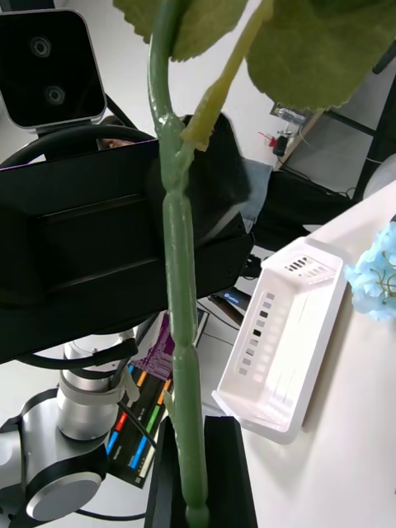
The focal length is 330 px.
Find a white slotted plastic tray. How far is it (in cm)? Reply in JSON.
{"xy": [271, 374], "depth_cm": 76.5}
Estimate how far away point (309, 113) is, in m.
1.996
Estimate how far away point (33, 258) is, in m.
0.109
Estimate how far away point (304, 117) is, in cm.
207.1
